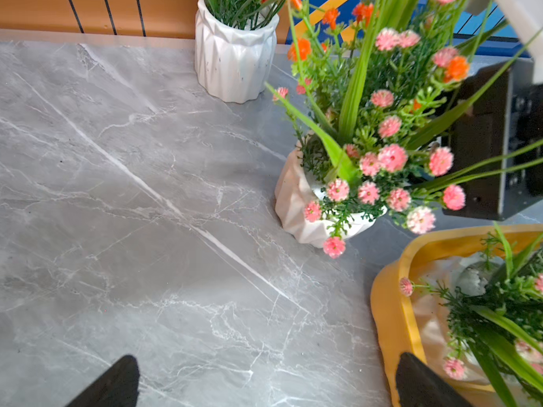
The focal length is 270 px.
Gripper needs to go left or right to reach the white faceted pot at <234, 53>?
left
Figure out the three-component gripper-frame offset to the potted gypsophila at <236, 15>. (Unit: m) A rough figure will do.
0.03 metres to the left, 0.13 metres up, 0.23 metres forward
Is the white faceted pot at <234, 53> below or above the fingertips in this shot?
above
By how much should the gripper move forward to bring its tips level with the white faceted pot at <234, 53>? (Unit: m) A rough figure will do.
0.25 metres
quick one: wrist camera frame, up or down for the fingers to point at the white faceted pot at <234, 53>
up
